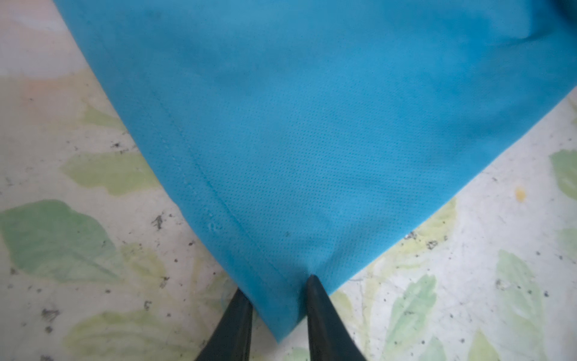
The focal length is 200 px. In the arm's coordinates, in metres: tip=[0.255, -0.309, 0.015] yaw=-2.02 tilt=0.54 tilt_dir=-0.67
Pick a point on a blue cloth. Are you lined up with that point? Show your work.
Blue cloth: pixel (313, 118)
Spot straight below the gripper: (279, 289)
Gap right in the image ≈ 0.017 m
Gap up in the image ≈ 0.076 m
Image right, in the arm's axes = (cos(yaw), sin(yaw)) = (cos(-2.02), sin(-2.02)) = (-0.434, -0.901)
Image up, in the arm's axes = (-sin(yaw), cos(yaw)) = (0.901, -0.434)
Move = gap right × image right + gap up × image up = 0.017 × (-0.434, -0.901) + 0.076 × (0.901, -0.434) = (0.061, -0.048) m
Goal = tip + move = (0.255, -0.309) + (0.061, -0.048) = (0.316, -0.357) m
Length of the move = √(0.061² + (-0.048)²) = 0.078 m
Lined up (within 0.02 m)? 0.078 ≥ 0.02, so no
